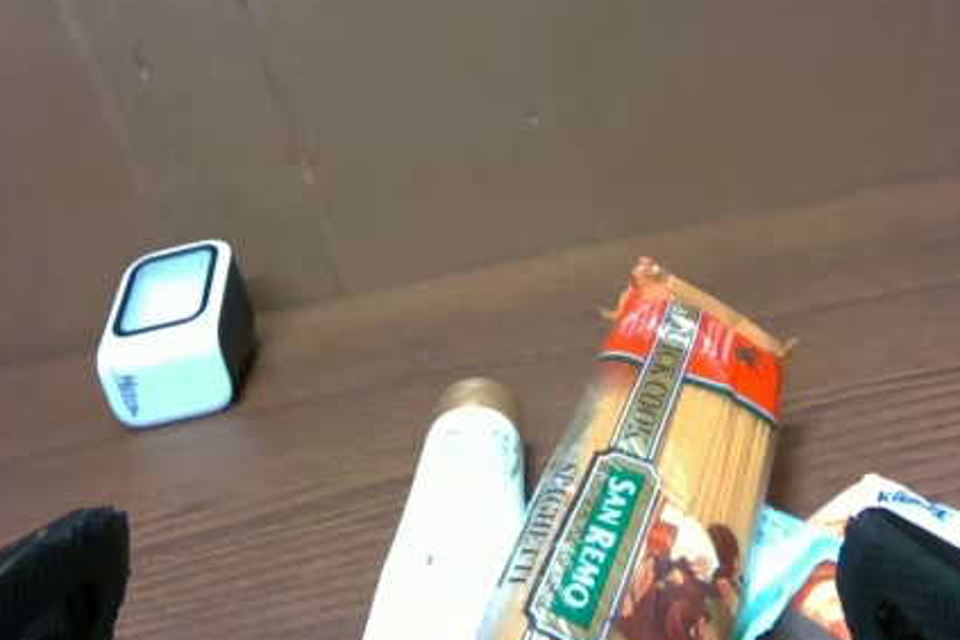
Prompt: What depth does the camera see the long packet near 611,616 at, in cm? Format: JSON
Response: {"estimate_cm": 22.8}

Prompt: In the gripper's camera frame: up or down to point at the long packet near 611,616? Format: JSON
Response: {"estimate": "down"}

Prompt: Whether the long packet near 611,616 is to the gripper's right. Format: JSON
Response: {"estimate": true}

